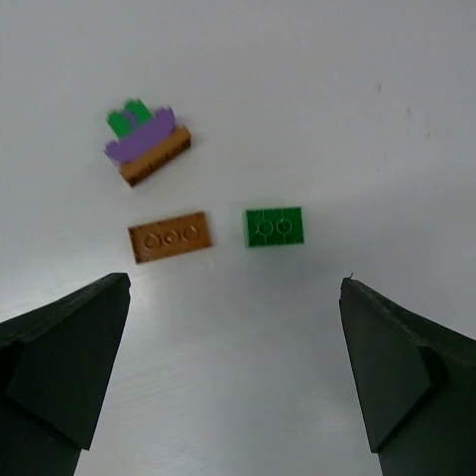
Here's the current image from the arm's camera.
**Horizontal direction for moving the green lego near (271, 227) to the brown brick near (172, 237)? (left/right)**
Left

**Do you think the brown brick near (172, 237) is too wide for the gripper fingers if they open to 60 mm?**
Nope

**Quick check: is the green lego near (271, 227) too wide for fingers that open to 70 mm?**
Nope

